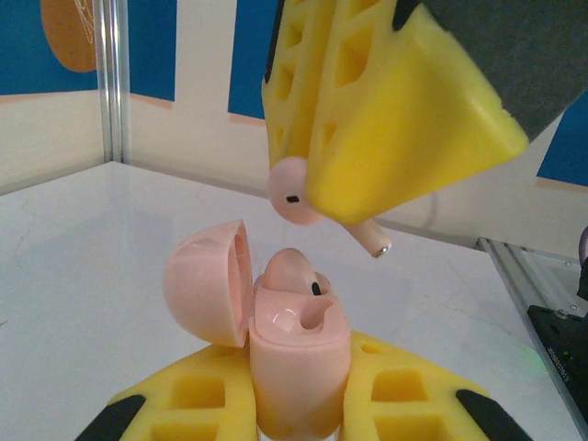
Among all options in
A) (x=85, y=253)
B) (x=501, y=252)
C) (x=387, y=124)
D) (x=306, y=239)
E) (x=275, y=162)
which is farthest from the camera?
(x=501, y=252)

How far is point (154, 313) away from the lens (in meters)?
0.34

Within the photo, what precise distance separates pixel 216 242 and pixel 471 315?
0.42 metres

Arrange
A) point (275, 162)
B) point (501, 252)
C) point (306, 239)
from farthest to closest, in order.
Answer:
1. point (501, 252)
2. point (306, 239)
3. point (275, 162)

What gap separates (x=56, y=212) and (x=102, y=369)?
300mm

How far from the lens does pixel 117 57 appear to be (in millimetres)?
672

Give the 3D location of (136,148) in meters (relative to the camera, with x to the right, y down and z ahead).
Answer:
(-0.328, -0.148, 0.745)

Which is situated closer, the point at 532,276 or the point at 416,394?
the point at 416,394

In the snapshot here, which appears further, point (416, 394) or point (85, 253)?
point (85, 253)

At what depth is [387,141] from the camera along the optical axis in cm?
6.2

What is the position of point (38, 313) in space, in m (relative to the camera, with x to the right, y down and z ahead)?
(-0.227, 0.083, 0.317)

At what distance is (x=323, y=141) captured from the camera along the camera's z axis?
2.75 inches

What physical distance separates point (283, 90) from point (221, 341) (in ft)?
0.21

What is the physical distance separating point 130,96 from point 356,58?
75.4 centimetres

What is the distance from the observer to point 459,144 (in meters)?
0.06

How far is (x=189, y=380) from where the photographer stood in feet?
0.23

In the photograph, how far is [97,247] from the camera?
0.43 metres

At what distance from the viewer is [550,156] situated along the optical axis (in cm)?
56.7

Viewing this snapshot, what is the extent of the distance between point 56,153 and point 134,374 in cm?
50.3

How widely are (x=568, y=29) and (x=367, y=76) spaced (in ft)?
0.12

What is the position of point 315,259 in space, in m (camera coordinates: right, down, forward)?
(0.028, 0.052, 0.477)

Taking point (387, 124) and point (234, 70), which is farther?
point (234, 70)

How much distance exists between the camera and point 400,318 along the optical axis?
1.284 feet
